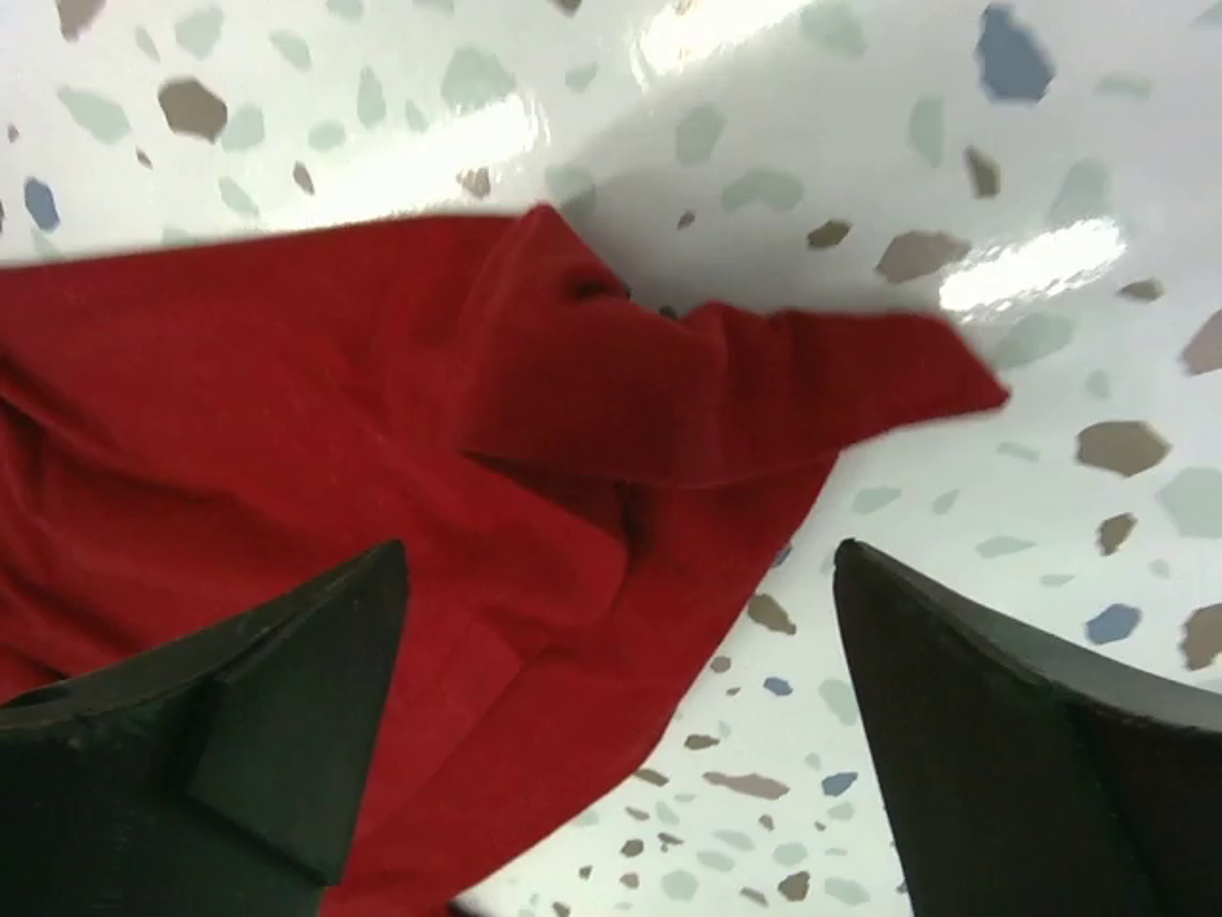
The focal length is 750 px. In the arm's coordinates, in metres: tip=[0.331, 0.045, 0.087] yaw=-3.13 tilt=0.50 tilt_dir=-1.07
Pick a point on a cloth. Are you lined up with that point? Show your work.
Cloth: pixel (646, 457)
Spot straight below the gripper: (665, 468)
Offset right in the image: about -0.004 m
Offset up in the image: about 0.003 m
Image right, in the arm's axes = (cos(yaw), sin(yaw)) = (cos(-3.13), sin(-3.13)) = (-1.000, -0.012)
Image up, in the arm's axes = (-sin(yaw), cos(yaw)) = (0.012, -1.000)
Move = offset right * image right + offset up * image up = -0.004 * (-1.000, -0.012) + 0.003 * (0.012, -1.000) = (0.004, -0.003) m
Goal = tip + move = (0.331, 0.045) + (0.004, -0.003) = (0.335, 0.042) m
Length of the move = sqrt(0.004^2 + (-0.003)^2) = 0.005 m
Lined up (within 0.02 m)? 0.005 < 0.02, so yes
